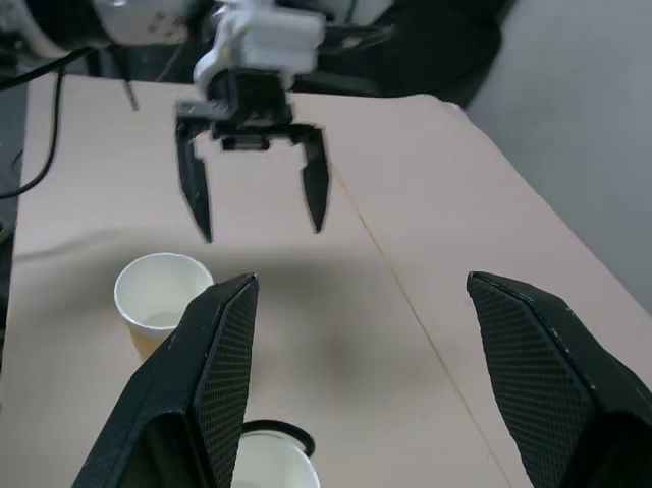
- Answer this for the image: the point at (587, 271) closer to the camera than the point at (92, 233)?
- No
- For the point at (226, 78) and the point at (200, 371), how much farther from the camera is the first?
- About 7.2 in.
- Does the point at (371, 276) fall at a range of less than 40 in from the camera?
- Yes
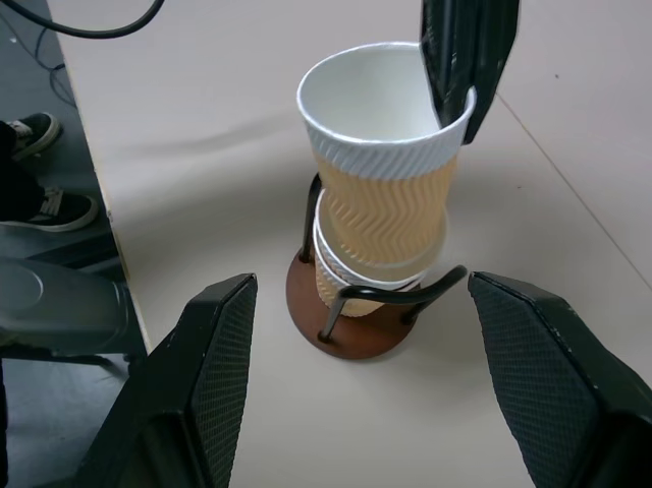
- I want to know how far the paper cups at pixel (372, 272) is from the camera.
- Roughly 7.8 in.
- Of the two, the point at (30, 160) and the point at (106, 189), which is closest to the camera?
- Looks like the point at (106, 189).
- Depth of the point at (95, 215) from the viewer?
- Close to 43.5 in.
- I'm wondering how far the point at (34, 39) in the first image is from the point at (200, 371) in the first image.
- Best guess: 12.6 in.
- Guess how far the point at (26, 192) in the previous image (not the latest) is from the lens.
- About 17.2 in from the camera.
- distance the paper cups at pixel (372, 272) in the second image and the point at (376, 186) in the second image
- Looks like 2.5 in.
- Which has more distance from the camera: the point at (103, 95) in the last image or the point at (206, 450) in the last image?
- I think the point at (103, 95) in the last image.
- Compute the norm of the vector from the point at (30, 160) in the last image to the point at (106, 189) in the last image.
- It comes to 42.1 in.
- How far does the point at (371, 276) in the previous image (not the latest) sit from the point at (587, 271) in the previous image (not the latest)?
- About 15.2 in, straight-line.
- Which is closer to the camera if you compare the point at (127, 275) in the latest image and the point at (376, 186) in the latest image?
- The point at (376, 186) in the latest image is closest.
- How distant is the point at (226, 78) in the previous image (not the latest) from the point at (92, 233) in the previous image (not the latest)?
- It's about 10.7 in.
